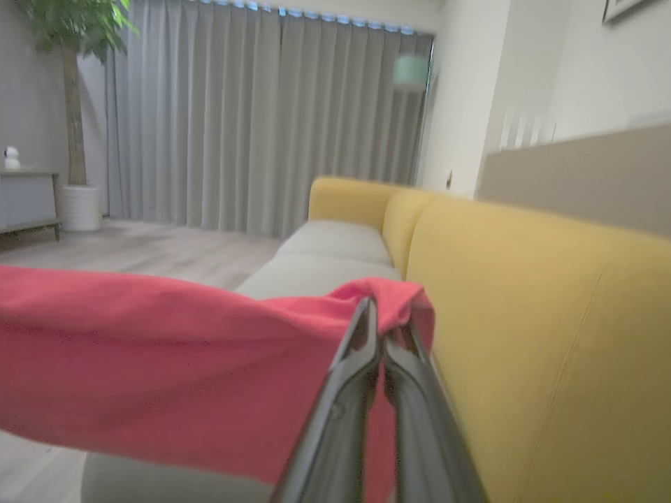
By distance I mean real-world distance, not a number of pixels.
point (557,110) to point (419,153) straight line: 6.3ft
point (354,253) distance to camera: 5.3ft
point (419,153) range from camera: 10.9ft
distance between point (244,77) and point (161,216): 5.3ft
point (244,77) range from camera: 11.4ft
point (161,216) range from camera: 12.3ft
